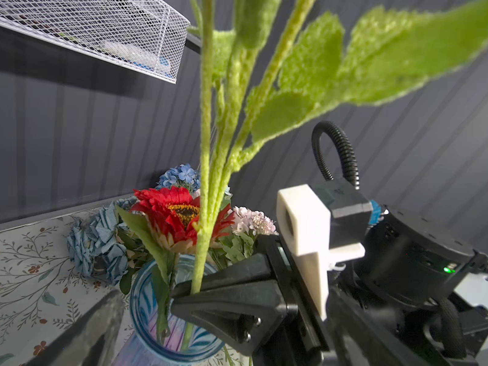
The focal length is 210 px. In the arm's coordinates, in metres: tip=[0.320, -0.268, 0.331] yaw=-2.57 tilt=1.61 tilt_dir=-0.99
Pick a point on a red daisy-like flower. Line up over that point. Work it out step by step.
Red daisy-like flower: at (173, 210)
Where the gripper would land: below the image
Gap right in the image ≈ -0.036 m
Gap up in the image ≈ 0.070 m
Image right, in the arm's axes = (cos(yaw), sin(yaw)) = (cos(-2.57), sin(-2.57)) = (-0.841, -0.541)
Image up, in the arm's axes = (-sin(yaw), cos(yaw)) = (0.541, -0.841)
Move = gap right × image right + gap up × image up = -0.036 × (-0.841, -0.541) + 0.070 × (0.541, -0.841) = (0.068, -0.039) m
Goal = tip + move = (0.320, -0.268) + (0.068, -0.039) = (0.388, -0.307) m
Length of the move = √(0.068² + (-0.039)²) = 0.078 m
Lined up to begin with (within 0.02 m)? 0.078 ≥ 0.02, so no
